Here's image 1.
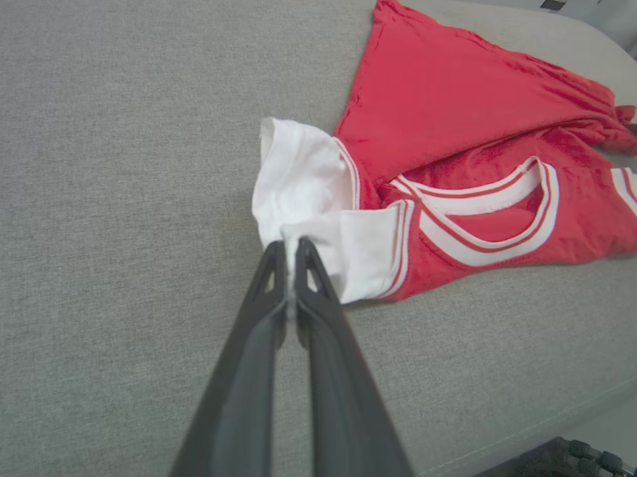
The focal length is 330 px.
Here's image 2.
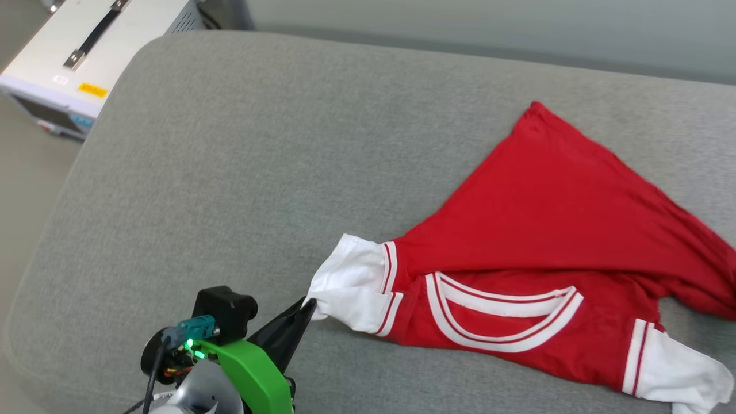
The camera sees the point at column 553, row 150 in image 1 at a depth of 318 mm.
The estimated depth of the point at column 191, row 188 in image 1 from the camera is 209 mm.
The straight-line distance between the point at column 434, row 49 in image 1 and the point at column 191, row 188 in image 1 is 298 mm.
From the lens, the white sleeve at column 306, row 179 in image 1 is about 151 mm away.
